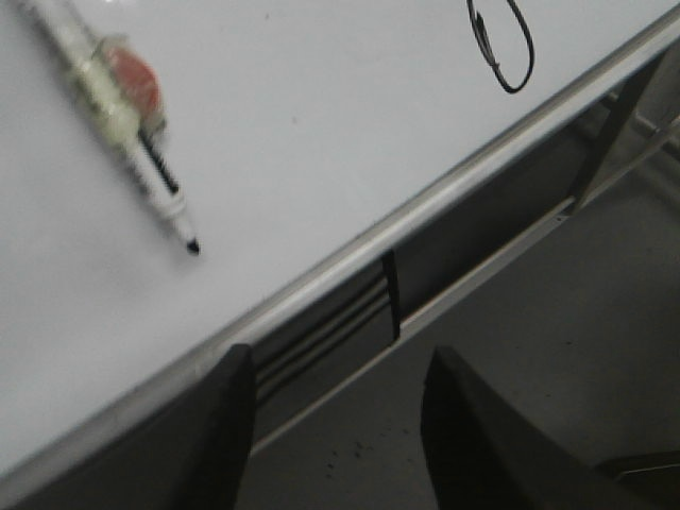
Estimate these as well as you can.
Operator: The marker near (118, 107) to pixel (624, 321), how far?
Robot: roughly 108.4 centimeters
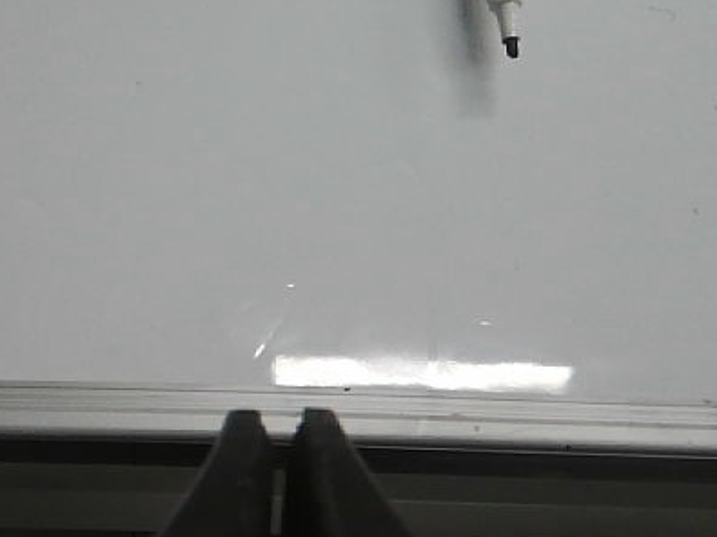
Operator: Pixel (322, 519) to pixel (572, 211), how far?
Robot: roughly 29.1 centimeters
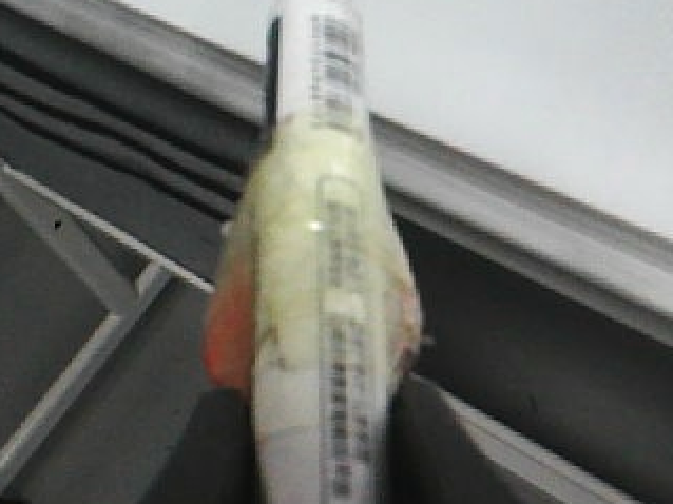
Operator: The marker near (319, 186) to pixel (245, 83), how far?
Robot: roughly 21.4 centimeters
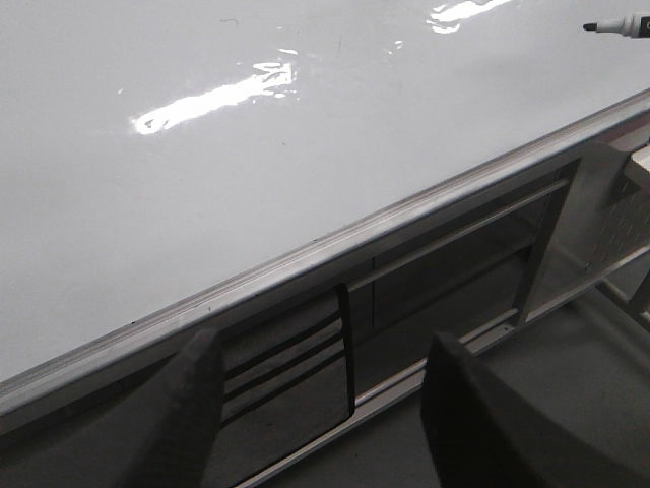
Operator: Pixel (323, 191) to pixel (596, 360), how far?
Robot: roughly 108.9 centimeters
